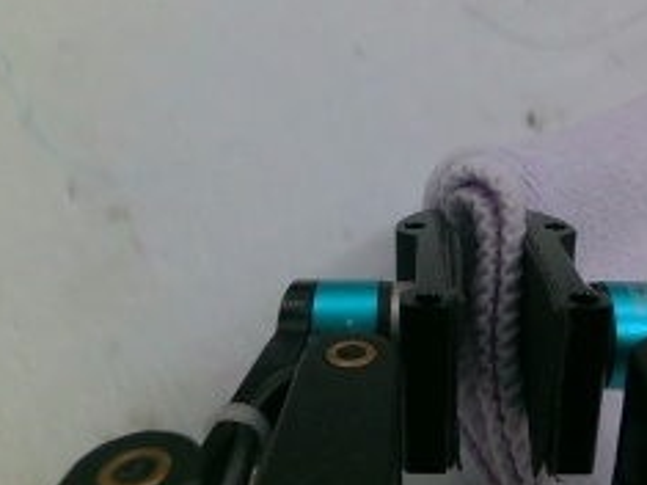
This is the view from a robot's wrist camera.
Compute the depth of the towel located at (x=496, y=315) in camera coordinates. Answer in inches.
roughly 3.7 in
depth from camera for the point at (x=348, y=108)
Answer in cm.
roughly 17.2 cm
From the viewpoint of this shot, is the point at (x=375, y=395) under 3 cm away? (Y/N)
N
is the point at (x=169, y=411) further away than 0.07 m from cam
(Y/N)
Y
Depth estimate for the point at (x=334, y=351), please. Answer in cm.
roughly 7.2 cm
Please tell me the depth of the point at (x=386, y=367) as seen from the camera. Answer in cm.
roughly 6.8 cm
